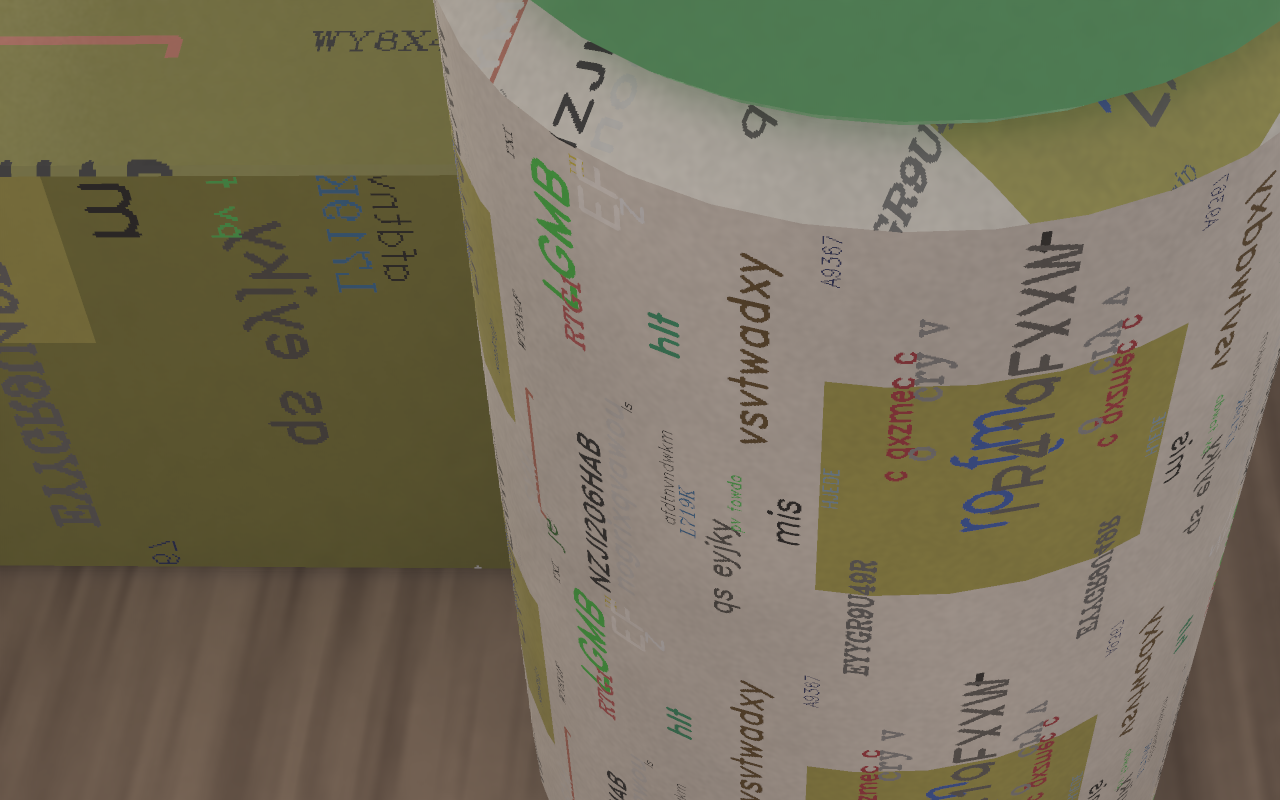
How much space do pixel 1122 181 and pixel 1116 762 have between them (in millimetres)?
82

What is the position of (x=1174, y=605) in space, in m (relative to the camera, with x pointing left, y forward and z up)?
(-0.048, 0.185, -0.018)

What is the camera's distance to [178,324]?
232 mm

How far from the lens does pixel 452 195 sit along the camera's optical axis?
0.216 m

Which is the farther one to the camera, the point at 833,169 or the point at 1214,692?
the point at 1214,692

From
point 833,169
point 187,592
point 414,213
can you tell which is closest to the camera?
point 833,169

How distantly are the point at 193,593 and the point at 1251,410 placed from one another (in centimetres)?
14.4

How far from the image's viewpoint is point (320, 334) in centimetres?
23.3

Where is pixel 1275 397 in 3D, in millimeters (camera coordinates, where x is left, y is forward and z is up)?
(-86, 281, 0)

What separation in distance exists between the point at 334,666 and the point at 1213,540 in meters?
0.116

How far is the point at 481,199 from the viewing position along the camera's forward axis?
0.162 meters

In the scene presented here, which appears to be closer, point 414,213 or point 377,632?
point 414,213

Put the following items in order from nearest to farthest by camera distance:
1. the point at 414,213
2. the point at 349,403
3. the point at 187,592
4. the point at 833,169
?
the point at 833,169 → the point at 414,213 → the point at 349,403 → the point at 187,592

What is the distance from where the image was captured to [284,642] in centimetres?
26.0

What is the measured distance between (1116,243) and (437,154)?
0.306ft

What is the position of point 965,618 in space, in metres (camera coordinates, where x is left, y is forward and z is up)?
(-0.027, 0.169, -0.018)

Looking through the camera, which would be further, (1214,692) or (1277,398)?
(1277,398)

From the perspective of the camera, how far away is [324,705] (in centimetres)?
25.3

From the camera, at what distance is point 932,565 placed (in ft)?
0.537

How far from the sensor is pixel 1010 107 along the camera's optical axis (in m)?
0.133

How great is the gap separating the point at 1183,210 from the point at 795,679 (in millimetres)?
57

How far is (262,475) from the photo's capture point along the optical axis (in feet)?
0.826

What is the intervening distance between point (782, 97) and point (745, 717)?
6.9cm
